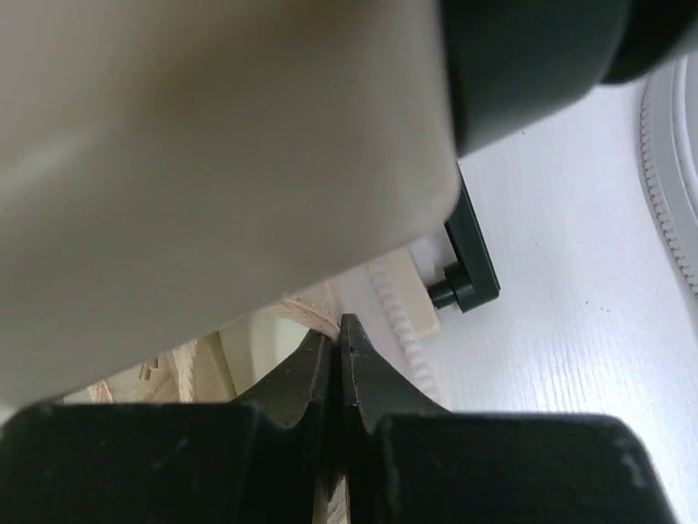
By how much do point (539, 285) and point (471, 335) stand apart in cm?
4.5

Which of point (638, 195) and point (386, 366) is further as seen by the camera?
point (638, 195)

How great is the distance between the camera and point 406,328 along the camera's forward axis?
22.1 centimetres

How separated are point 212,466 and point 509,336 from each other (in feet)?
0.719

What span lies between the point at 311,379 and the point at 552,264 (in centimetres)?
18.4

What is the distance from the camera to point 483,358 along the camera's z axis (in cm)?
22.8

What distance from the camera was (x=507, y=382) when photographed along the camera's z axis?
22.3 centimetres

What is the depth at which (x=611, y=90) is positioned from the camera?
23.7cm

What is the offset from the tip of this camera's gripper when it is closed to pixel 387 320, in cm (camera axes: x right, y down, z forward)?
(2.4, 0.8, 7.1)

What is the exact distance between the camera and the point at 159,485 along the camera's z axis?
0.030 meters

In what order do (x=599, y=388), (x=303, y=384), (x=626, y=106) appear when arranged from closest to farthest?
(x=303, y=384) → (x=599, y=388) → (x=626, y=106)

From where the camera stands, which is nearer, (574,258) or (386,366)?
(386,366)

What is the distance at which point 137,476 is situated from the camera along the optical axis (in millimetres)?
30

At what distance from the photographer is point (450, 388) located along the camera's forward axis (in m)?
0.229

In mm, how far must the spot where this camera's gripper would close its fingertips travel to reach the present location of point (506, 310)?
119

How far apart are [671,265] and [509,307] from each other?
82mm

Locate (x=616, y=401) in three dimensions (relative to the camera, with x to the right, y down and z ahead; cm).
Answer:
(13.3, 6.7, 21.0)

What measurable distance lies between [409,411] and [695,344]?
20.9 cm

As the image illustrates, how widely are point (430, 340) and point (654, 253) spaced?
0.405ft

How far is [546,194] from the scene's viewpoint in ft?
0.769

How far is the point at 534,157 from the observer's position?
239 millimetres

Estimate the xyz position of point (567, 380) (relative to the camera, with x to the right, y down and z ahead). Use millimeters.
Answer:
(112, 59, 217)

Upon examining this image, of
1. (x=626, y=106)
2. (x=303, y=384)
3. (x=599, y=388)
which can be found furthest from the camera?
(x=626, y=106)

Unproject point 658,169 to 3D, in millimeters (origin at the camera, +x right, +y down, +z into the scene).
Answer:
(159, -49, 217)

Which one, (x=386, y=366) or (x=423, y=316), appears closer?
(x=386, y=366)

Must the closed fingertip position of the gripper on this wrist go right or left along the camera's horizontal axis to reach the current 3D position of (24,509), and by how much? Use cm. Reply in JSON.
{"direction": "left", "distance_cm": 1.8}

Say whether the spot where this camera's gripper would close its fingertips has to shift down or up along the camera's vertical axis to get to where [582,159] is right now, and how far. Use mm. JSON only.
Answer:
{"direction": "up", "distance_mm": 78}
